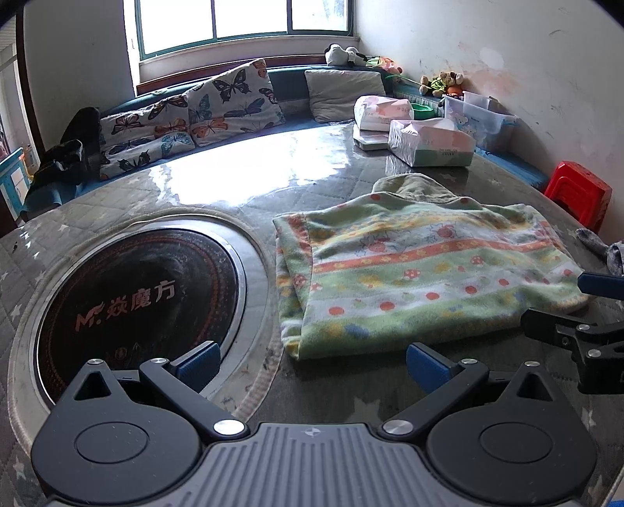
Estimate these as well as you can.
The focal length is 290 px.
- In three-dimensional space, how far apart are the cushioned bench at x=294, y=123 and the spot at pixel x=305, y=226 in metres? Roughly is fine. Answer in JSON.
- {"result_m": 1.66}
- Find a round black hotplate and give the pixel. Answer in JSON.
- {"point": [137, 300]}
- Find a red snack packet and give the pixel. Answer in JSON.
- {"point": null}
